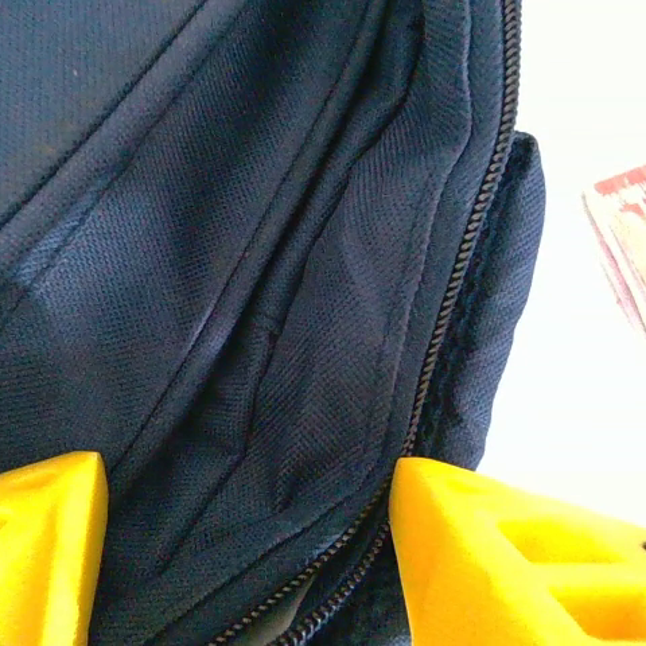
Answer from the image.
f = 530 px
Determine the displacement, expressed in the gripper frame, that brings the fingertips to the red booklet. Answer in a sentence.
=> Using the gripper's own axes, the move from the fingertips to the red booklet is 136 millimeters right, 16 millimeters up and 117 millimeters forward.
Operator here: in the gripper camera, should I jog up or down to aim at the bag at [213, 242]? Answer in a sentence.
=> For the jaws to point directly at the bag, the camera frame direction is up.
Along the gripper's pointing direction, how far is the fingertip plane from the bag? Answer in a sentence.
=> Moving straight along its axis, the tool tip reaches the level of the bag after 33 millimeters.
